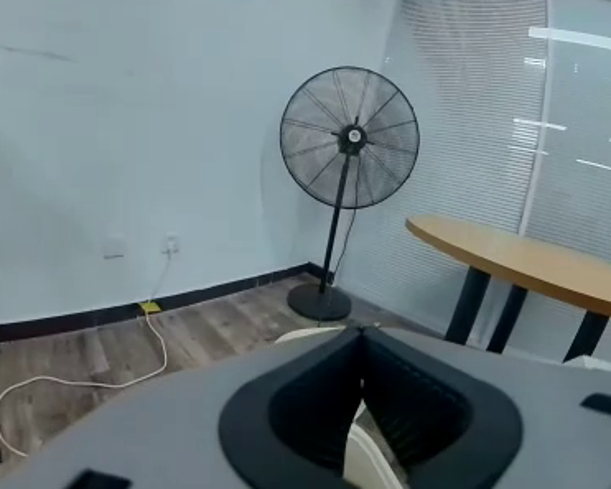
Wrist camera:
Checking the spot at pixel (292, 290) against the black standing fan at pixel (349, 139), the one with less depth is the black standing fan at pixel (349, 139).
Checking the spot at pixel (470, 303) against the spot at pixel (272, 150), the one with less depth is the spot at pixel (470, 303).
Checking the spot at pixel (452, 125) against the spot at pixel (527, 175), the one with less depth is the spot at pixel (527, 175).
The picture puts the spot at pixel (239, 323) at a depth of 1.36 meters.
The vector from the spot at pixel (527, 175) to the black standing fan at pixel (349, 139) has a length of 1.08 meters.
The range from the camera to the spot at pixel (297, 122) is 1.29 meters.
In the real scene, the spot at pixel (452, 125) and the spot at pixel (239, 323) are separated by 1.73 meters, point to point.
